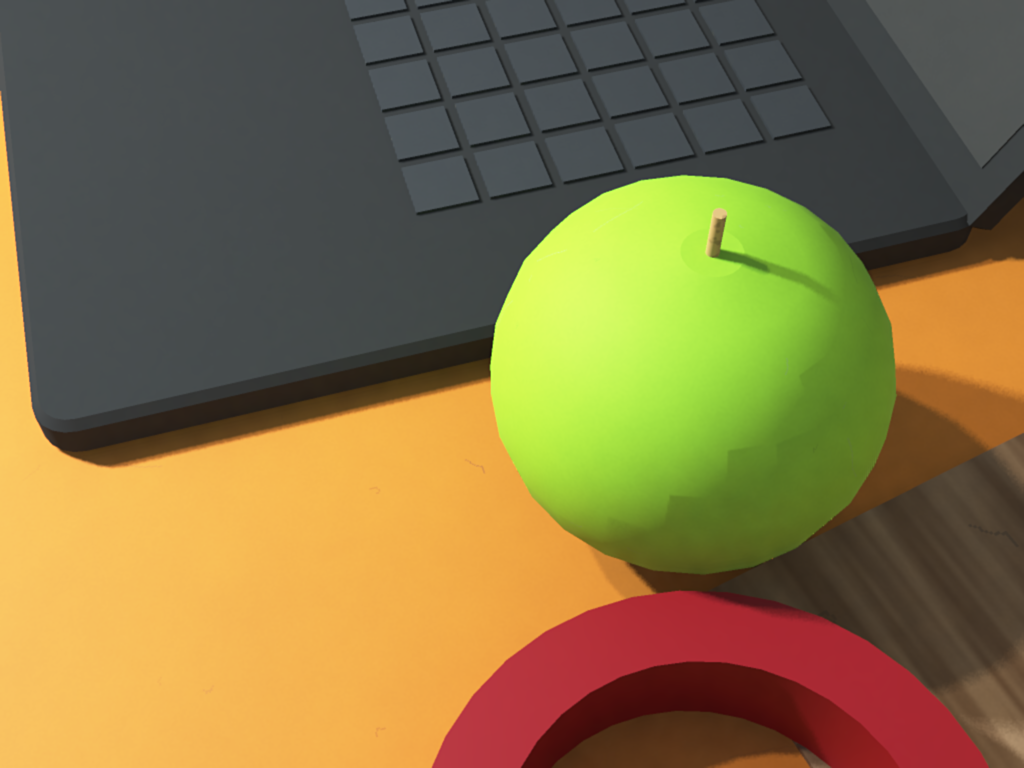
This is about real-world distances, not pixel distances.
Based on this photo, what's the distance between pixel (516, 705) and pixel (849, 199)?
6.4in
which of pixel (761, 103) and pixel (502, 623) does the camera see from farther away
Pixel (761, 103)
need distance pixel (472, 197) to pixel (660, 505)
4.8in
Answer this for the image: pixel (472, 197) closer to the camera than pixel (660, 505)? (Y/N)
N
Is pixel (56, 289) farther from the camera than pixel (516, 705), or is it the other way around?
Pixel (56, 289)
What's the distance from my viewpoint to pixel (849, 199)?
13.1in
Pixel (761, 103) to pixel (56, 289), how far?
7.3in
